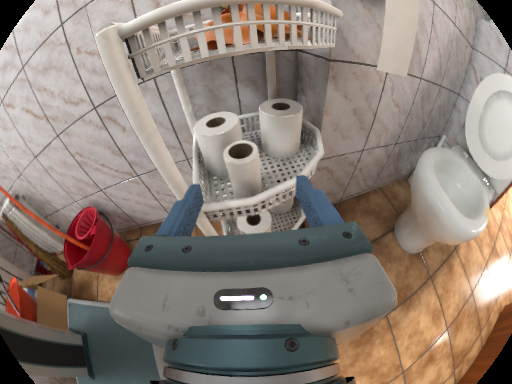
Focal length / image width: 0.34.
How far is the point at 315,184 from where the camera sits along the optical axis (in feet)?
2.009

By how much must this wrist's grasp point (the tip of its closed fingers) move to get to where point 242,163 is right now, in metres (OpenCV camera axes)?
(-0.014, -0.041, 0.107)

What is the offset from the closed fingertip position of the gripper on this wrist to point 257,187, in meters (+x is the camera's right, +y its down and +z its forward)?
(0.010, -0.005, 0.169)

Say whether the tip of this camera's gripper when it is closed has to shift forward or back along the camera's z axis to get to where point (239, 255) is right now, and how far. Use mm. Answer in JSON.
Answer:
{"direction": "back", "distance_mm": 97}

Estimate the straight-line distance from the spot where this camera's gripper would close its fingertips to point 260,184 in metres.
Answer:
0.177

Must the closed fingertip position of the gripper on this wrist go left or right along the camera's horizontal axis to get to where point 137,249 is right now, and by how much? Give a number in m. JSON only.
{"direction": "left", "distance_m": 0.050}

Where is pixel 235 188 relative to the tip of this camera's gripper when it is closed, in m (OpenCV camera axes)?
(-0.032, -0.004, 0.167)

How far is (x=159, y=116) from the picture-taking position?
0.421m

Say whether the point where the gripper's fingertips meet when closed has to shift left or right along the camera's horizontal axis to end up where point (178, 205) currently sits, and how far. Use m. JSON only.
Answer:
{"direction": "left", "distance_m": 0.052}

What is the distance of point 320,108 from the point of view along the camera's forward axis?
0.387 m

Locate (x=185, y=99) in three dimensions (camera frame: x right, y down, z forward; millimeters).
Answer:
(-174, -229, 371)

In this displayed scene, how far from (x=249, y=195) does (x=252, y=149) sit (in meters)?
0.091

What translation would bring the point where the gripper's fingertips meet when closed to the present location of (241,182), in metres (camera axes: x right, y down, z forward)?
(-0.018, -0.014, 0.143)

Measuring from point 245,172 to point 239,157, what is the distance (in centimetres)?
5.0

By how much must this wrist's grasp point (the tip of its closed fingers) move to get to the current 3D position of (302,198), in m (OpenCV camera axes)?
(0.045, 0.008, -0.022)

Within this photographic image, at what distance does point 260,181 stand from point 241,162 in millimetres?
77

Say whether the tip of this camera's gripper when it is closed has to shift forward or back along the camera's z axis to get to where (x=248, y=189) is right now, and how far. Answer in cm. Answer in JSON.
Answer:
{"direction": "forward", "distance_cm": 15.9}

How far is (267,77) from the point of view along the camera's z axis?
388 millimetres

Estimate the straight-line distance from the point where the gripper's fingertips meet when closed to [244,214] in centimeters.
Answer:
16.7

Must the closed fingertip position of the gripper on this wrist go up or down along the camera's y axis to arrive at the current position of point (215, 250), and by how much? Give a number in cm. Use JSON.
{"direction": "down", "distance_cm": 2.7}
